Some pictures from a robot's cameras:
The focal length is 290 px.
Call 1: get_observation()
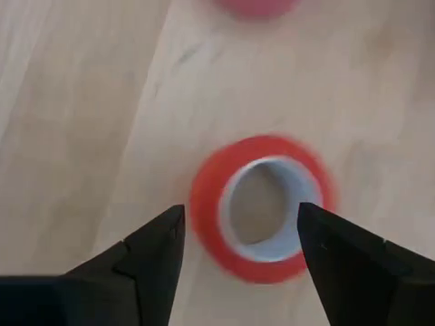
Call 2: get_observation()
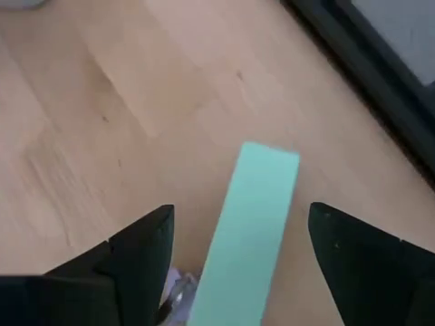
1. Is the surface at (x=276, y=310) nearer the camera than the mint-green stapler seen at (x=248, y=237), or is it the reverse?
The nearer one is the mint-green stapler seen at (x=248, y=237).
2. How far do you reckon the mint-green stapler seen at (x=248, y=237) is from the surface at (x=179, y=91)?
roughly 10.0cm
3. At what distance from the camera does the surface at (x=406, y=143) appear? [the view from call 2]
Roughly 16.1cm from the viewpoint.
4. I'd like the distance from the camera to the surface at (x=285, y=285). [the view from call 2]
Maybe 16.3cm.
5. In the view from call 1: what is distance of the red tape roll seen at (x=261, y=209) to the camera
Somewhere near 14.6cm.
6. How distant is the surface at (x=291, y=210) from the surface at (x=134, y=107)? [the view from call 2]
I get 11.4cm.
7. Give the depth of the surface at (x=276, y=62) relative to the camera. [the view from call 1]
15.1cm from the camera.
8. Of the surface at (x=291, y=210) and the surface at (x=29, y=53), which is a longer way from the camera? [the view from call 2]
I'd go with the surface at (x=29, y=53).
